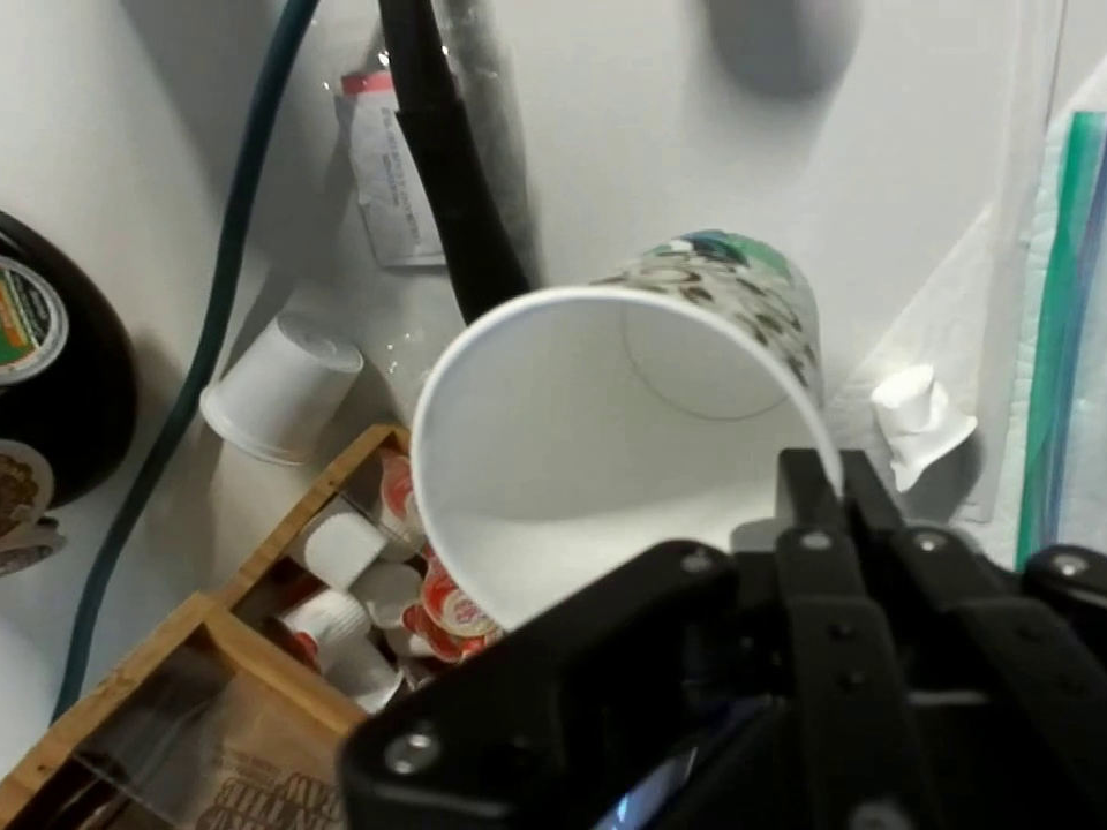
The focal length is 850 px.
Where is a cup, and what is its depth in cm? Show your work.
Position in the image: (270, 405)
Edge pixels: (242, 450), (315, 323)
Apparent size = sqrt((315 - 242)^2 + (450 - 323)^2) = 146 px
Physical size ≈ 5.6 cm
Depth = focal length * physical size / apparent size = 850 * 5.6 / 146 = 32.6 cm
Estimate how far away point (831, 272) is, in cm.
31.6
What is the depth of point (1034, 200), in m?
0.295
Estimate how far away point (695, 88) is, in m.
0.296
